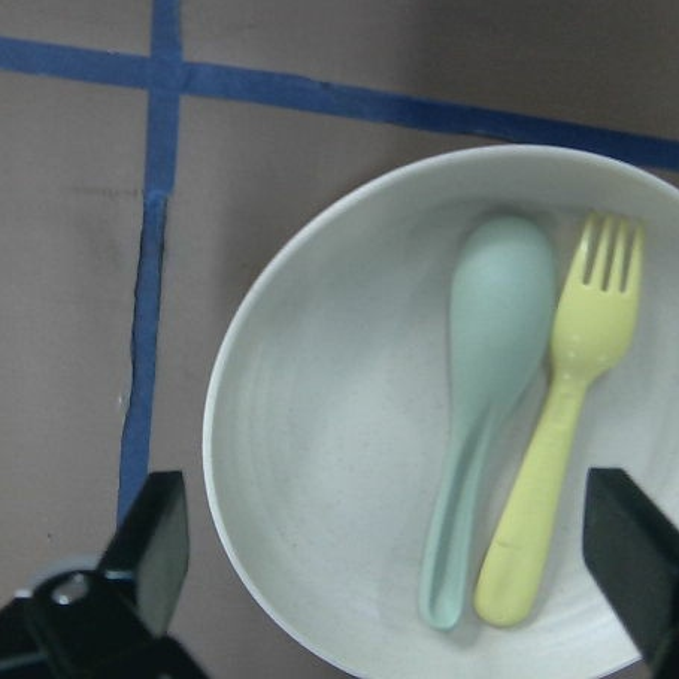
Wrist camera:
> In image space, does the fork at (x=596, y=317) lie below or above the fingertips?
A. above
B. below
A.
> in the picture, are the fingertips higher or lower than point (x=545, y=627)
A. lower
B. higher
B.
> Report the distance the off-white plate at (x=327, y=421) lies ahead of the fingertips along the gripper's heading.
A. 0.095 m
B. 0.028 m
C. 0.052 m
A.
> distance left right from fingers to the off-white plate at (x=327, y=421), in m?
left: 0.016 m
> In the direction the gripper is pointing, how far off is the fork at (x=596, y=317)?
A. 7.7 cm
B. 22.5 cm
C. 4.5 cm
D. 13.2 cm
A.
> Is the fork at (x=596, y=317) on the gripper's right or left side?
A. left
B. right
B.
